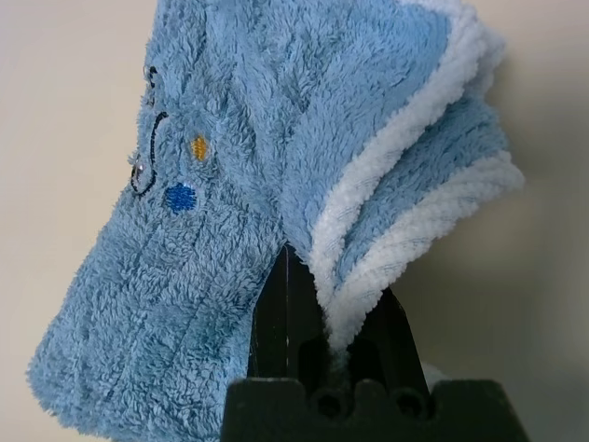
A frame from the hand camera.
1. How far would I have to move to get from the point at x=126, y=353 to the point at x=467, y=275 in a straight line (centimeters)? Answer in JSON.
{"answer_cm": 12.0}
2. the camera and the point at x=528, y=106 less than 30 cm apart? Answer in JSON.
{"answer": true}
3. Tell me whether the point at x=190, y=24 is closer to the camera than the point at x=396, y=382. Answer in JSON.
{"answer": false}
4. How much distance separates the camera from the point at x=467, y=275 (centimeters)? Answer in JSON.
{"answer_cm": 13.5}
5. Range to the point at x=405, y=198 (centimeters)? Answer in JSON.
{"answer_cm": 8.7}
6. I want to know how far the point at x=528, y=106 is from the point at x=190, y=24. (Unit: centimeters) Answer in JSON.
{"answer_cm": 12.1}
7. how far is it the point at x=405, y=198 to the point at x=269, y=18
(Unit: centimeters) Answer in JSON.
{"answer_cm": 7.2}
